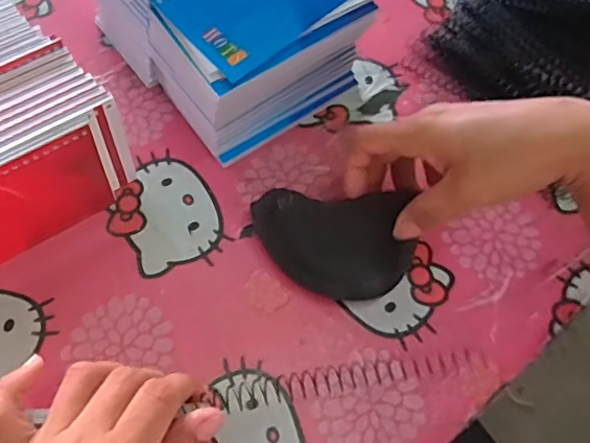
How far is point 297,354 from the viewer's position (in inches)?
15.09

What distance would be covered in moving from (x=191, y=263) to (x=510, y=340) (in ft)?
0.680

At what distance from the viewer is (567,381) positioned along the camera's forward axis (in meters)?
1.185

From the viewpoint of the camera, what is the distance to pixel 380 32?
498 mm

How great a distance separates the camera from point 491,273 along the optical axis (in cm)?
43.2

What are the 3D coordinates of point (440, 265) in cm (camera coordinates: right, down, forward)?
(9.4, 2.8, 42.6)

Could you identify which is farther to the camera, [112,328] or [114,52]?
[114,52]

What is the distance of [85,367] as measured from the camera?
0.884ft

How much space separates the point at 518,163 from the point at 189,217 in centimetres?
20.4

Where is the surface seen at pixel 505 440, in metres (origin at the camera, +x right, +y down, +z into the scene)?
(0.384, 0.406, 1.254)

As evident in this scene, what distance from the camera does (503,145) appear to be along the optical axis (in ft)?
1.059

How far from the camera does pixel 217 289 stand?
15.28 inches

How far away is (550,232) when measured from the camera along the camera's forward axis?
448 millimetres

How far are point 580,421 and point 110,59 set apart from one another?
3.561 feet

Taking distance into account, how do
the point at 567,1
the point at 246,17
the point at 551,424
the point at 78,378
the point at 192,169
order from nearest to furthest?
the point at 78,378 → the point at 246,17 → the point at 192,169 → the point at 567,1 → the point at 551,424

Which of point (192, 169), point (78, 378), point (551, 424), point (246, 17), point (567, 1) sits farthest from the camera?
point (551, 424)

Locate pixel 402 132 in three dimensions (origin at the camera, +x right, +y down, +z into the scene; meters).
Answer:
(0.059, -0.052, 0.347)

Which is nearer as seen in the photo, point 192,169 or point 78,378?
point 78,378

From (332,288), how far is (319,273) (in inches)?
0.50

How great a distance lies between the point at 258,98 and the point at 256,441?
0.213m

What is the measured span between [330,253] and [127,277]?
5.19 inches

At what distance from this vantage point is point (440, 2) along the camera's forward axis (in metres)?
0.516

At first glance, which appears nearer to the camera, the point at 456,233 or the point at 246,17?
the point at 246,17
